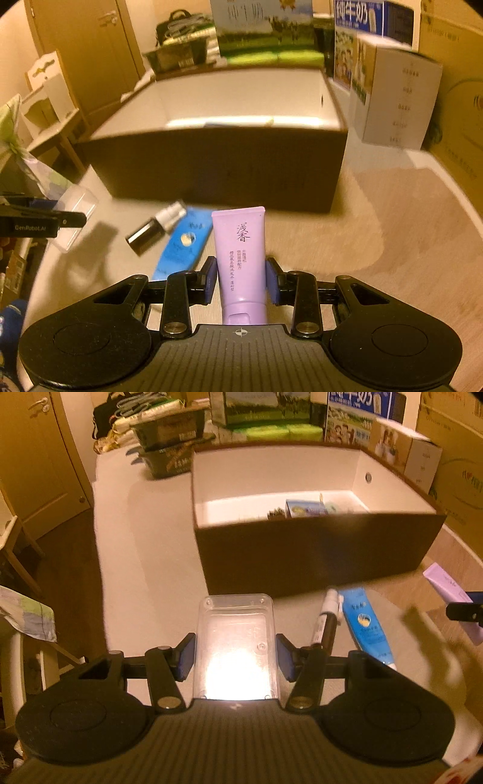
[INFO] Distance (the purple tube @ <240, 256>, the spot at pixel <136, 367>): 10.3 centimeters
[INFO] true distance the spot at pixel <381, 331> to the spot at pixel <222, 381>: 4.6 centimeters
[INFO] range to the spot at pixel <136, 367>: 3.9 centimeters
[INFO] nearer item, the spot at pixel <381, 331> vs the purple tube @ <240, 256>: the spot at pixel <381, 331>
